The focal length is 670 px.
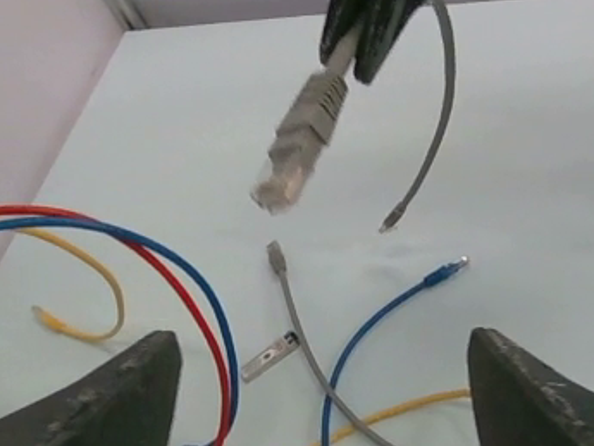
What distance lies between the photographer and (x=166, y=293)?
677mm

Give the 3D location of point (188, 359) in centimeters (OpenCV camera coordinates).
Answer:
(-10.1, 12.4, 62.3)

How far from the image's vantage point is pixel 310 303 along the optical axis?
61.2 cm

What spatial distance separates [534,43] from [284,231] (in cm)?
33.2

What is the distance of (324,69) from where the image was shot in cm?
18.0

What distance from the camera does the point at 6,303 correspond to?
0.744 m

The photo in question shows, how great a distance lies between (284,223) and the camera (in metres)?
0.679

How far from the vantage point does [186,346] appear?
0.632 m

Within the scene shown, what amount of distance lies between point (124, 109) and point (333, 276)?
0.406 metres

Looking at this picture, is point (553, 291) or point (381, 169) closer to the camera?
point (553, 291)

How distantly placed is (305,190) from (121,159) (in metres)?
0.257

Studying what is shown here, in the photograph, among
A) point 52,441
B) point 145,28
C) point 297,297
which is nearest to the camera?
point 52,441

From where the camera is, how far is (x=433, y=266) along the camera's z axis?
59.4cm

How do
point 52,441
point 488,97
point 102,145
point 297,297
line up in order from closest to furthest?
1. point 52,441
2. point 297,297
3. point 488,97
4. point 102,145

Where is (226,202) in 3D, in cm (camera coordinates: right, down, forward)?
(-7.6, -2.3, 72.2)

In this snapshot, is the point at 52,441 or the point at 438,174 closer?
the point at 52,441

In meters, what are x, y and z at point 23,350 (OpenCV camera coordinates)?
(-0.281, 0.130, 0.695)

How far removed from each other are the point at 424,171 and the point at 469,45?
0.604ft

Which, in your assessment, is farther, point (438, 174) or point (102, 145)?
point (102, 145)

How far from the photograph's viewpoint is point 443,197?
634mm

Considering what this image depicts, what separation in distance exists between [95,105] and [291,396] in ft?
1.705

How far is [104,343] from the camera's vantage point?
66.7 cm

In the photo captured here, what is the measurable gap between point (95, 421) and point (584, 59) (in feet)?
2.275
